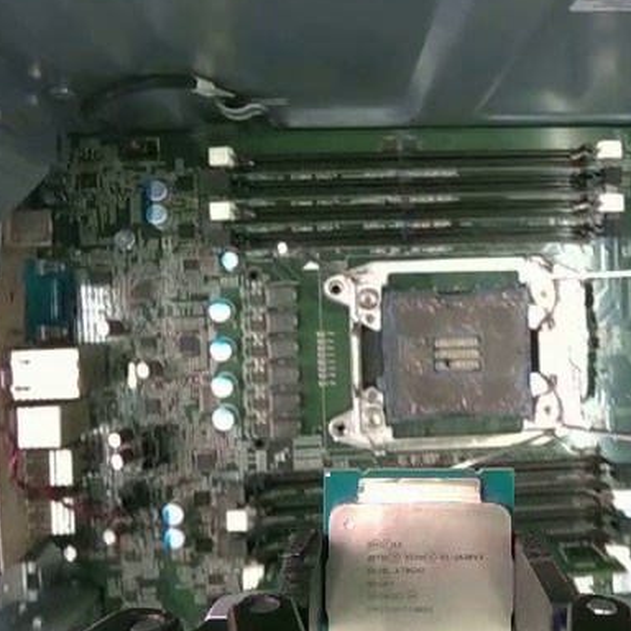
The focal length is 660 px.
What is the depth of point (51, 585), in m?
0.235
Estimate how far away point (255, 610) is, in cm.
10.6
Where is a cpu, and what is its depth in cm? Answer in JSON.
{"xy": [418, 564], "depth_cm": 14.9}
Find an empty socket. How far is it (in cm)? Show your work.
Position in the image: (452, 350)
Endpoints: (384, 359), (531, 353)
Span in pixels = sqrt((531 - 384)^2 + (359 - 353)^2) = 147 px
Actual span ≈ 5.9 cm
Depth = focal length * actual span / span in pixels = 660 * 5.9 / 147 = 26.5 cm
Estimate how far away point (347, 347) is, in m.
0.258
